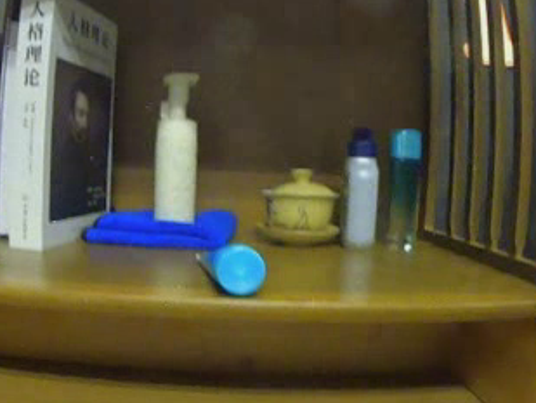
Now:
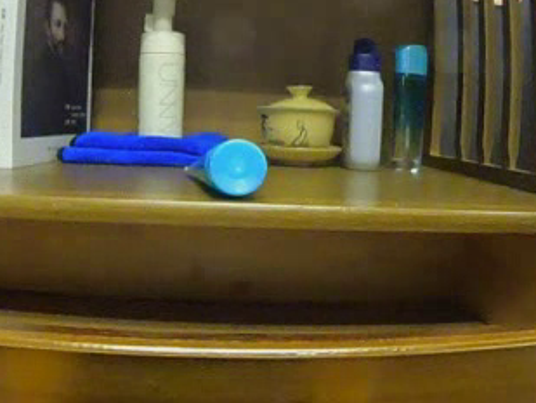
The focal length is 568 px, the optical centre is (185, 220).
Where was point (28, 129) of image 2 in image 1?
[55, 213]
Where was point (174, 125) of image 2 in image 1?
[187, 208]
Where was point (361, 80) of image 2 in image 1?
[359, 166]
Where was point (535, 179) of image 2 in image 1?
[512, 262]
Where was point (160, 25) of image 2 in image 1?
[175, 113]
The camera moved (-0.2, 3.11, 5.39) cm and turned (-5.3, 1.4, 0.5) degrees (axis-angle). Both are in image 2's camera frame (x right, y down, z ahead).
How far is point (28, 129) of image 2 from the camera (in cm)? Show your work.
Match in image 1: (55, 213)
Lens distortion: too large to triangulate
Depth ~ 45.4 cm
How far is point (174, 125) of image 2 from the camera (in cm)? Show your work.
Match in image 1: (187, 208)
Lens distortion: too large to triangulate
Depth ~ 53.6 cm
